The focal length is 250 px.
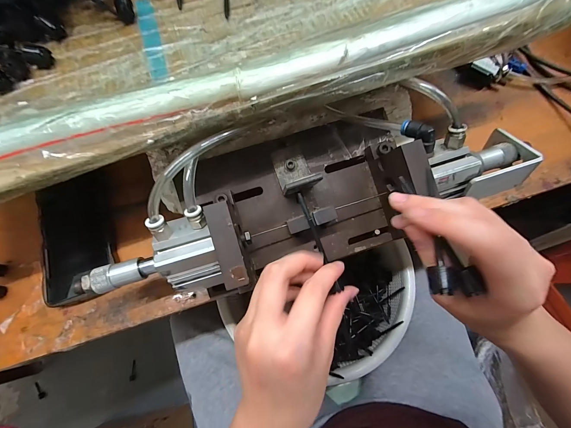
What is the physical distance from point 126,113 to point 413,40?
9.30 inches

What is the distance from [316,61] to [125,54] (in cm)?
17.0

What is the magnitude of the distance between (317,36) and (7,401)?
55.40 inches

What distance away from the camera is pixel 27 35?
0.225 metres

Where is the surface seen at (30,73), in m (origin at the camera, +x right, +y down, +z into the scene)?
(-0.221, -0.122, 0.221)

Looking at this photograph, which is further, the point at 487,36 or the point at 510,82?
the point at 510,82

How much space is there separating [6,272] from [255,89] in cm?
36.5

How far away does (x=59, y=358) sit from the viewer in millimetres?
906

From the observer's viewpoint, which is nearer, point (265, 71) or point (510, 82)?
point (265, 71)

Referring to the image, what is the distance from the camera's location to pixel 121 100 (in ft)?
0.621

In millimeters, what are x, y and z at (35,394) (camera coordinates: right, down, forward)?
(-858, 620, 873)

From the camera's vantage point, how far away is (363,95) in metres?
0.308

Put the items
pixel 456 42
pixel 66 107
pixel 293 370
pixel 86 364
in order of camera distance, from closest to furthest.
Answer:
pixel 293 370, pixel 66 107, pixel 456 42, pixel 86 364

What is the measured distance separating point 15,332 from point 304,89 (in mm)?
396

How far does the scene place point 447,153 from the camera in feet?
0.772

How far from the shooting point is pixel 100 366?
2.954 ft

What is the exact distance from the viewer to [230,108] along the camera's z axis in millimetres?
201

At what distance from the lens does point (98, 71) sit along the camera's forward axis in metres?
0.222

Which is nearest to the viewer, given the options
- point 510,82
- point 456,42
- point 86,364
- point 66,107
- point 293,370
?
point 293,370

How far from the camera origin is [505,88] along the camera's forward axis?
37.0cm

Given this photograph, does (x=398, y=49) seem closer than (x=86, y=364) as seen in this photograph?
Yes

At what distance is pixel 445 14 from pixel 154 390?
1180 mm

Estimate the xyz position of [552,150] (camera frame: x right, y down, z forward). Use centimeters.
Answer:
(35.6, -8.5, 33.9)
